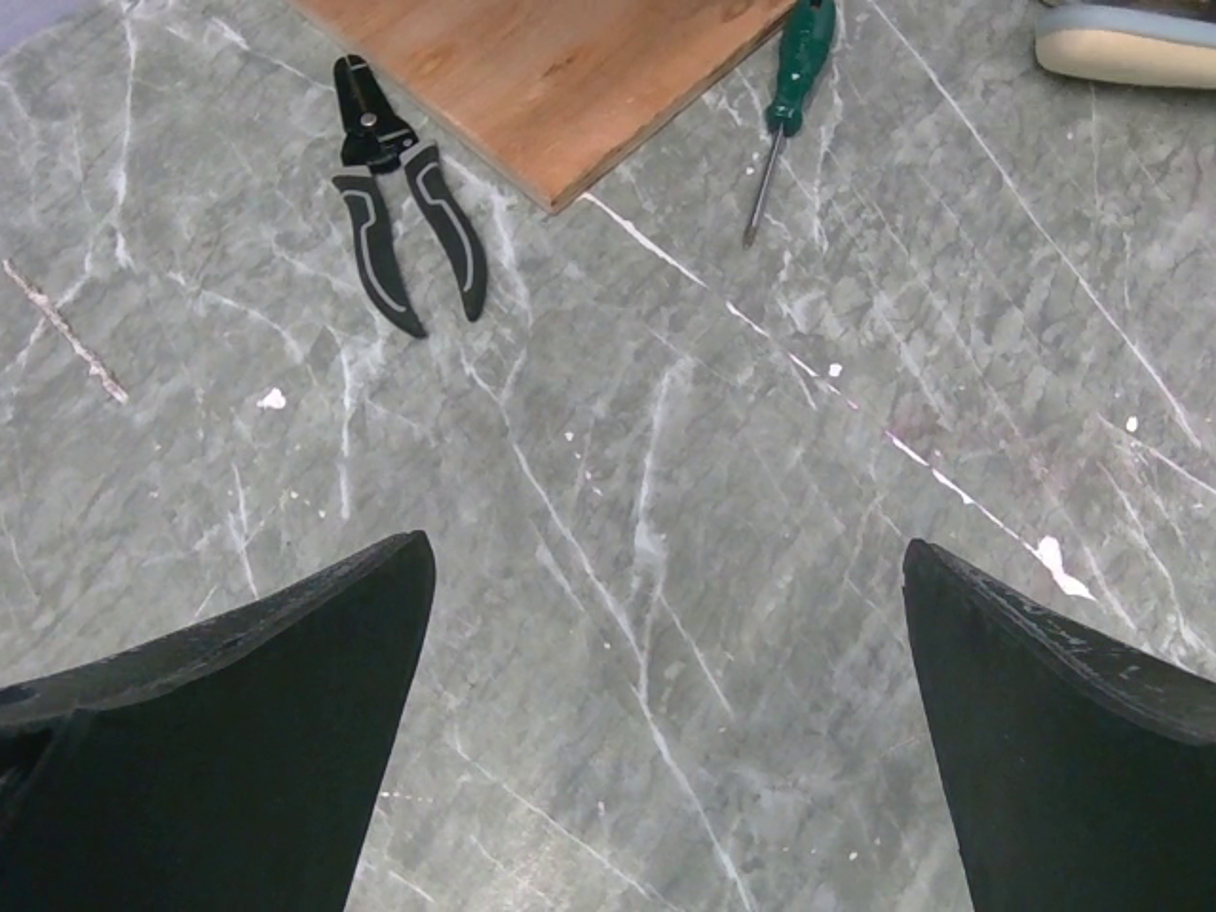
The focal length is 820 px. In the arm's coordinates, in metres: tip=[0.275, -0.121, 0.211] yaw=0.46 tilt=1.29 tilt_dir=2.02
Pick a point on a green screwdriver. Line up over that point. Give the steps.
Green screwdriver: at (798, 61)
Going straight down, the gripper lands at: (673, 696)
Gap right in the picture ≈ 0.061 m
Gap up in the picture ≈ 0.321 m
Picture right, in the arm's axes = (cos(yaw), sin(yaw)) = (cos(0.46), sin(0.46)) = (0.896, 0.444)
Picture up, in the arm's axes = (-sin(yaw), cos(yaw)) = (-0.444, 0.896)
Move = gap right · picture right + gap up · picture up = 0.061 · (0.896, 0.444) + 0.321 · (-0.444, 0.896) = (-0.088, 0.315) m
Goal = tip + move = (0.275, -0.121) + (-0.088, 0.315) = (0.187, 0.194) m
Length of the move = √((-0.088)² + 0.315²) = 0.327 m
Lined up to begin with (within 0.02 m)? 0.327 ≥ 0.02, so no
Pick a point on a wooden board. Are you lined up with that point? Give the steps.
Wooden board: at (551, 76)
Going straight down, the gripper lands at: (673, 696)
Gap right in the picture ≈ -0.070 m
Gap up in the picture ≈ 0.312 m
Picture right, in the arm's axes = (cos(yaw), sin(yaw)) = (cos(0.46), sin(0.46)) = (0.896, 0.444)
Picture up, in the arm's axes = (-sin(yaw), cos(yaw)) = (-0.444, 0.896)
Move = gap right · picture right + gap up · picture up = -0.070 · (0.896, 0.444) + 0.312 · (-0.444, 0.896) = (-0.201, 0.248) m
Goal = tip + move = (0.275, -0.121) + (-0.201, 0.248) = (0.074, 0.127) m
Length of the move = √((-0.201)² + 0.248²) = 0.319 m
Lined up (within 0.02 m)? 0.319 ≥ 0.02, so no
